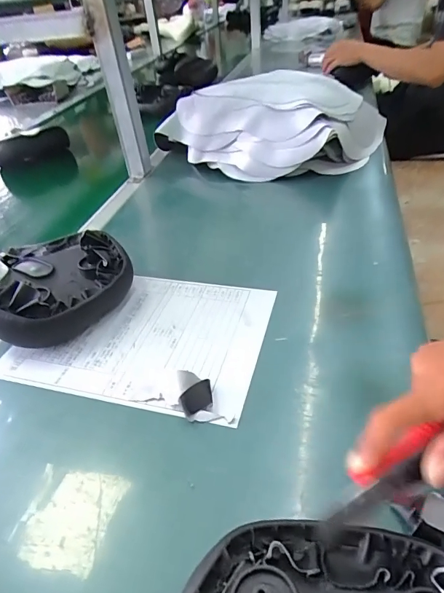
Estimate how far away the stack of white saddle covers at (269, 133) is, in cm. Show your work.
Opposite edges: (154, 139), (383, 117)
Actual size: about 49.3 cm
Apparent size = sqrt((383 - 154)^2 + (139 - 117)^2) = 230 px
Focal length: about 410 px
Distance = focal length * actual size / apparent size = 410 * 49.3 / 230 = 87.9 cm
